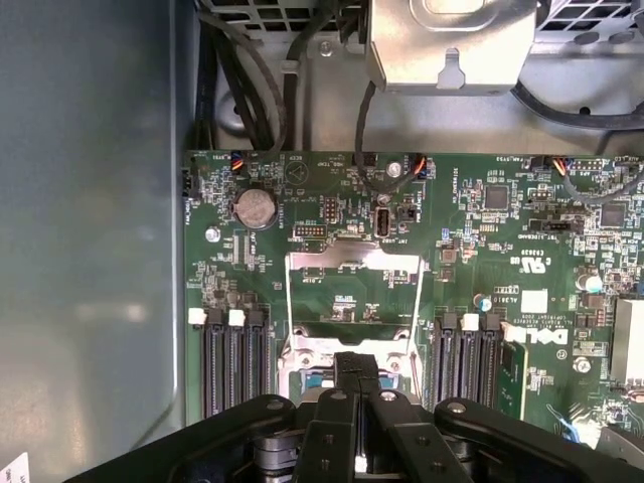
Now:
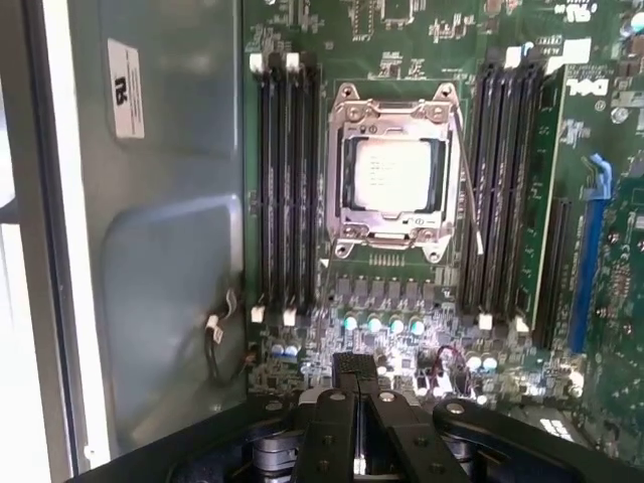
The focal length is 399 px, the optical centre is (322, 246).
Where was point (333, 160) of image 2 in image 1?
hidden
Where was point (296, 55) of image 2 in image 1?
[240, 312]
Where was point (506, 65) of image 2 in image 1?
[464, 327]
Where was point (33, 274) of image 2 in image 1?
out of view
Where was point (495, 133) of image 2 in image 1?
[456, 382]
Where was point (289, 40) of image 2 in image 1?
[234, 279]
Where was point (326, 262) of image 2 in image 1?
out of view
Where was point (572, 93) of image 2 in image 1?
[532, 341]
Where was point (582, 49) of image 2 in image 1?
[539, 300]
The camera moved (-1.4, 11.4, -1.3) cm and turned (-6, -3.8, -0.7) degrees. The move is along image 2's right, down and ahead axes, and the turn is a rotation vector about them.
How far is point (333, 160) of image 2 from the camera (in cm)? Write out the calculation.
In image 1: hidden, so can't triangulate
Depth by eye ≈ 23.7 cm
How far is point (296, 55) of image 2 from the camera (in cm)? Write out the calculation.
In image 1: (240, 312)
Lens distortion: small
Without the rotation = (240, 312) rotated by (6, 3.8, 0.7) degrees = (268, 268)
Parallax in y = 268 - 55 = 213 px
Pixels from centre = 268 - 246 = 22 px
Depth = (focal length · move down - pixels from centre · move ahead) / parallax = (399 · 11.4 - 22 · (-1.3)) / 213 = (4548.6 - (-28.6)) / 213 = 4577.2 / 213 = 21.5 cm
